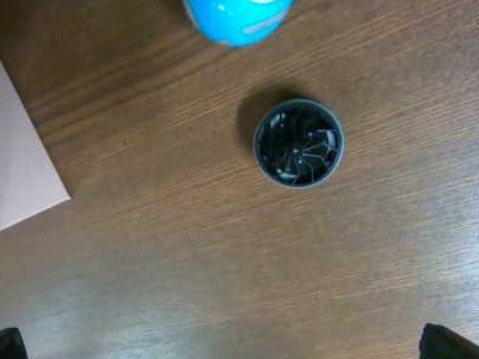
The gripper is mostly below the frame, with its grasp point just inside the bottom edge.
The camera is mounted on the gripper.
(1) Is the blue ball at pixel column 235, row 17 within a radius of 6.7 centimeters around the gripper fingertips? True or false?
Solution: False.
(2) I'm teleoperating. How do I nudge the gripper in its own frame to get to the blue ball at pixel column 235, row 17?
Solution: Right 1.1 centimeters, up 7.7 centimeters, forward 14.4 centimeters.
